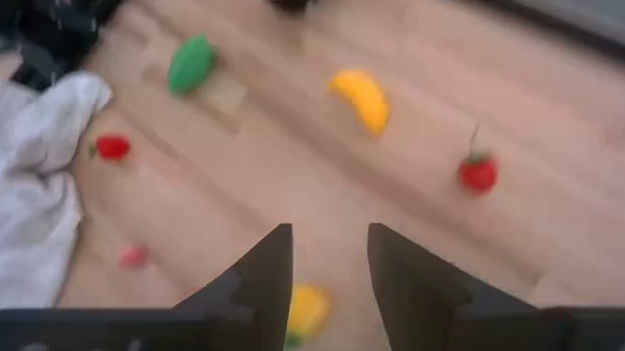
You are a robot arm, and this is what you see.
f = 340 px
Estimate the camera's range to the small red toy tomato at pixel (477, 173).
36.3 cm
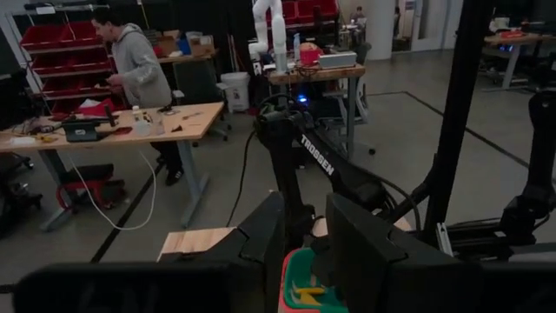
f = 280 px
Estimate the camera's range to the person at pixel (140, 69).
223.7 cm
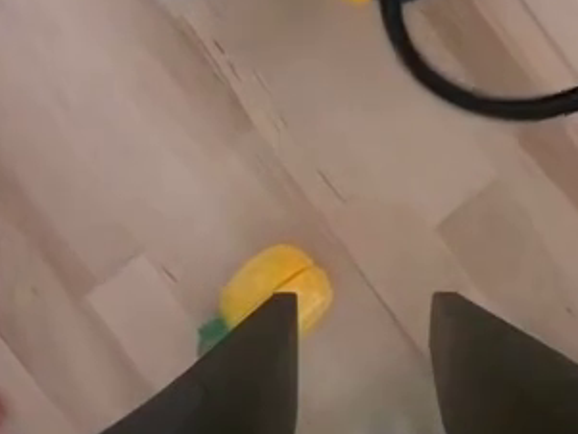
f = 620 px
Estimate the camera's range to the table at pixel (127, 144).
34.9 cm
